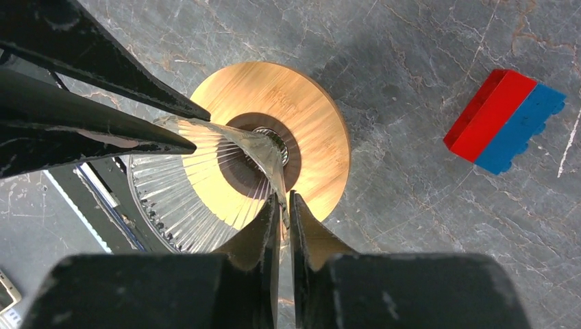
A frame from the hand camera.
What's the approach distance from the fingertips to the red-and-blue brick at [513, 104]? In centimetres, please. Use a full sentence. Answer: Ignoring sideways offset, the red-and-blue brick at [513, 104] is ahead of the fingertips along the gripper's axis by 7.4 centimetres.
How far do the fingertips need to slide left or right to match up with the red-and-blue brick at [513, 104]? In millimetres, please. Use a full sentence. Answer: The off-center distance of the red-and-blue brick at [513, 104] from the gripper centerline is 151 millimetres right.
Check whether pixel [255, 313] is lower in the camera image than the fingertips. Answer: Yes.
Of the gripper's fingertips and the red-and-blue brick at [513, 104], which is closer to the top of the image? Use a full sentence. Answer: The red-and-blue brick at [513, 104] is closer to the top edge than the gripper's fingertips.
